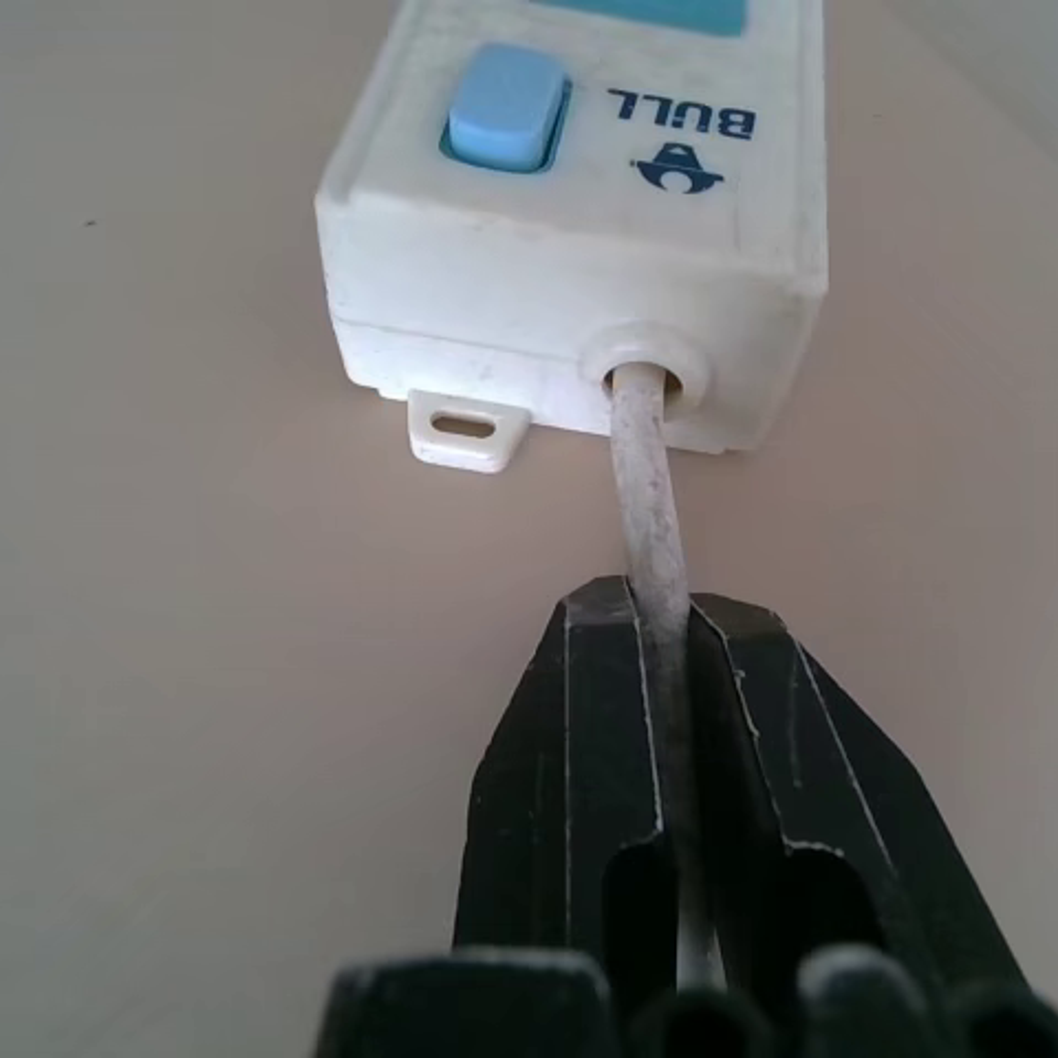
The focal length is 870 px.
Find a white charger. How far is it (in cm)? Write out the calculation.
Location: (571, 188)
Opposite edges: (320, 235), (825, 235)
Apparent size = 825 - 320 = 505 px
Physical size ~ 6.1 cm
Depth = focal length * physical size / apparent size = 870 * 6.1 / 505 = 10.5 cm
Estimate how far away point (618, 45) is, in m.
0.12
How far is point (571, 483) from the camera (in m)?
0.13
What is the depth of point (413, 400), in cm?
12.2
